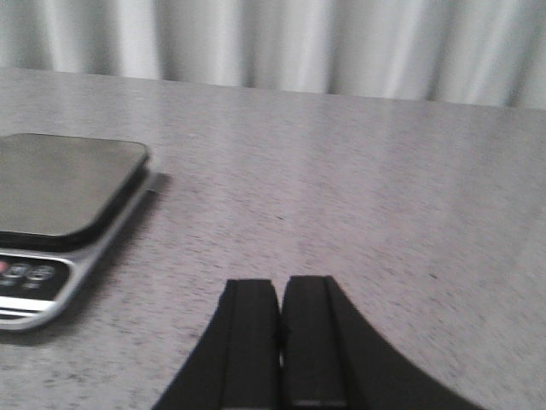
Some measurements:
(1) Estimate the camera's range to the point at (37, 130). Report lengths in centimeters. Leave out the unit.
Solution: 48.6
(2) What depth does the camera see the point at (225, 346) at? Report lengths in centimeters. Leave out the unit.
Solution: 8.3
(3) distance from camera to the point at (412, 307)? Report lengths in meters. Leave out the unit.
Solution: 0.278
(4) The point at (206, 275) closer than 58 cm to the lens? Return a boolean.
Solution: true
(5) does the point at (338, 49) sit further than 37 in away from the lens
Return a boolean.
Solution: false
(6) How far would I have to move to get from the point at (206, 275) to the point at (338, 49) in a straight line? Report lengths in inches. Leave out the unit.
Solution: 19.1
